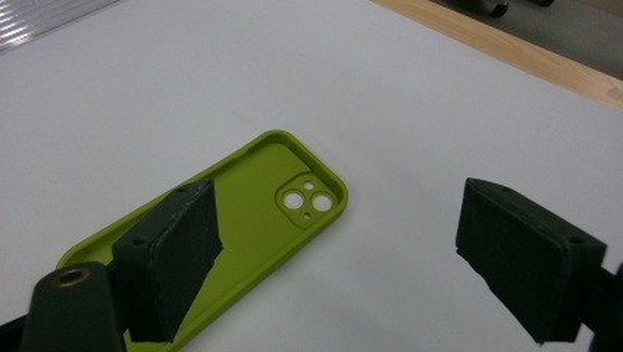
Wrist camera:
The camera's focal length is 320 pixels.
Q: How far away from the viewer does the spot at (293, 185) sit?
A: The distance from the camera to the spot at (293, 185) is 0.212m.
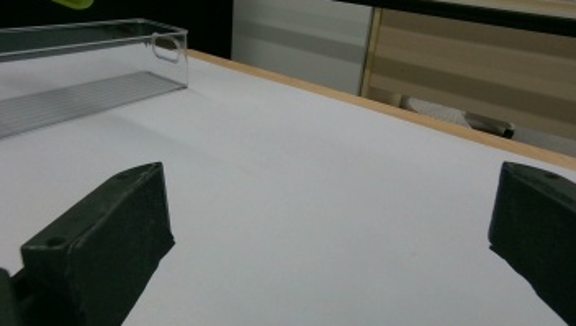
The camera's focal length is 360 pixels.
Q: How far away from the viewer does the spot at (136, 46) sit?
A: The distance from the camera to the spot at (136, 46) is 0.394m.
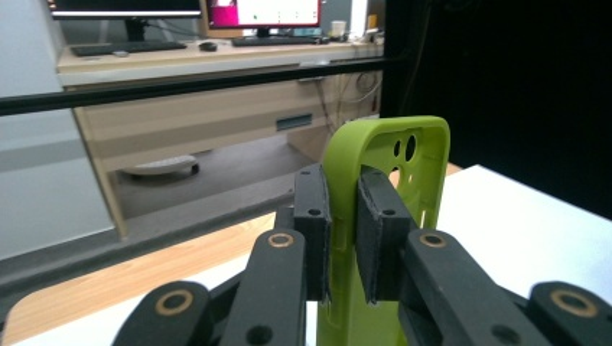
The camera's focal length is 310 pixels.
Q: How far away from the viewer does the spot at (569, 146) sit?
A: The distance from the camera to the spot at (569, 146) is 1.123m.
